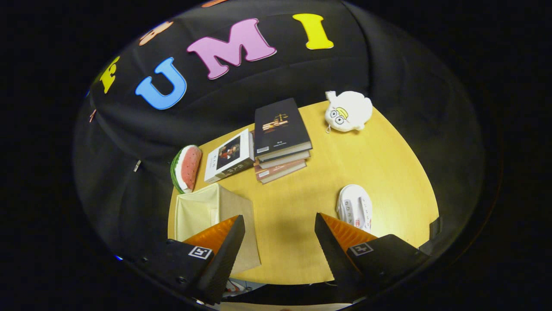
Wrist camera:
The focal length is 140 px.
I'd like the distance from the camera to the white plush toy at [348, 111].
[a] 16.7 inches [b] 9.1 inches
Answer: [a] 16.7 inches
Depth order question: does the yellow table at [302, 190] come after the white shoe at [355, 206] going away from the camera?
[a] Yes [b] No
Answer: [a] Yes
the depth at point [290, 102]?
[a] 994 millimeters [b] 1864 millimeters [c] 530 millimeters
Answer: [c] 530 millimeters
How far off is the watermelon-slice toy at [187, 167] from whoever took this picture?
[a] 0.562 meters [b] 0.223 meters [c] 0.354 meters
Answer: [a] 0.562 meters
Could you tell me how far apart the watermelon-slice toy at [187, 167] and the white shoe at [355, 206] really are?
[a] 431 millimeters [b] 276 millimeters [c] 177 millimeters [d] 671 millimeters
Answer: [d] 671 millimeters
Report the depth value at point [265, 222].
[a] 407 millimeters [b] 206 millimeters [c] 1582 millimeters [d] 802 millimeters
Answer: [a] 407 millimeters
